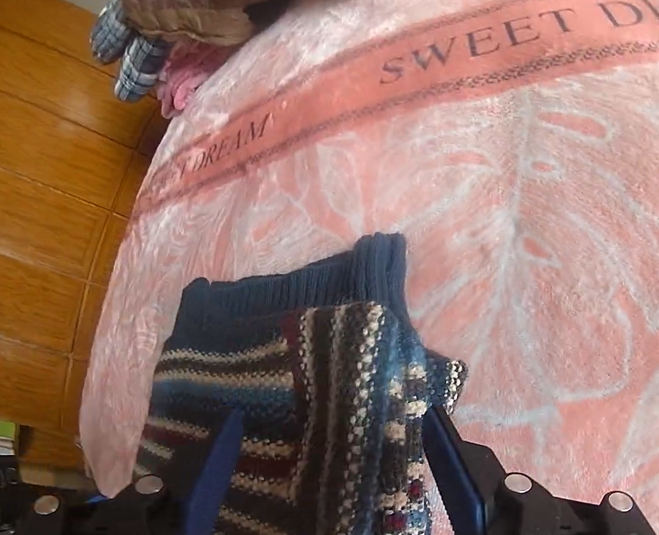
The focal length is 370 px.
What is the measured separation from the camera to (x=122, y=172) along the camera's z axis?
173.1 centimetres

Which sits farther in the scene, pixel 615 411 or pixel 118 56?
pixel 118 56

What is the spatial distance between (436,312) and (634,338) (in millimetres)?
100

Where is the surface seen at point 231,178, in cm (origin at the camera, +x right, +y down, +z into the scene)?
(-11.8, -11.0, 43.6)

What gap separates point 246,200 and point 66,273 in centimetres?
161.8

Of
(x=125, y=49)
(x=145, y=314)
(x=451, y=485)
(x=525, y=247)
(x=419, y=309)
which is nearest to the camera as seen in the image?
(x=451, y=485)

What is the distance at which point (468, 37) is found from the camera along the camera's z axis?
251 millimetres

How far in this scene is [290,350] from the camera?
0.570 ft

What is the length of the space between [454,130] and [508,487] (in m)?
0.22

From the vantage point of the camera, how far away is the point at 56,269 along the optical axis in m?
1.45

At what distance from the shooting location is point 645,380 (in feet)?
0.34

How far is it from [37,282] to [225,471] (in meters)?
1.86

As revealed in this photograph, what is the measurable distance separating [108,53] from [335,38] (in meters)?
0.76

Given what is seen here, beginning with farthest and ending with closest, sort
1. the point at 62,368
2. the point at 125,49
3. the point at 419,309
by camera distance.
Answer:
the point at 62,368
the point at 125,49
the point at 419,309

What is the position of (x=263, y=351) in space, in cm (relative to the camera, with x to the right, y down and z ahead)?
(-3.4, 4.3, 18.8)

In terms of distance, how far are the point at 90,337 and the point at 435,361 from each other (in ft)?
6.11

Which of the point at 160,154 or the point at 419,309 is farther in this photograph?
the point at 160,154

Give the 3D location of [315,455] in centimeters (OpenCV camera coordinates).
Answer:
(-0.6, 7.4, 13.4)

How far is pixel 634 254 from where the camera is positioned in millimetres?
125

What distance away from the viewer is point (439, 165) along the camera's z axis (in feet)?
0.73

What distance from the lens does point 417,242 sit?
0.21m

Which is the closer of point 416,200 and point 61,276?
point 416,200

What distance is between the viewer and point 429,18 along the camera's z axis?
11.73 inches
